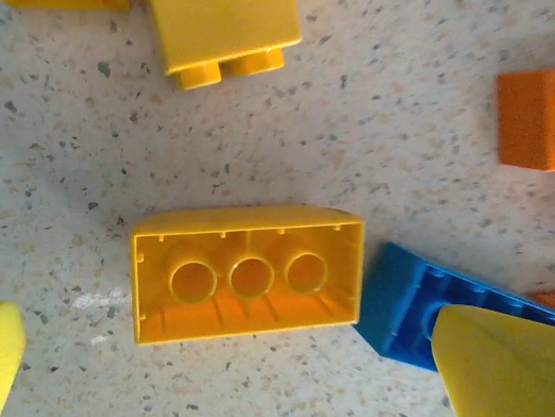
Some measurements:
Input: For someone standing in front of the camera and facing it, is the orange lego at 530,96 to their left or right?
a) left
b) right
Output: a)
Input: Which of the image's two halves, left or right, should you print if you want the orange lego at 530,96 out of the print?
a) right
b) left
Output: b)
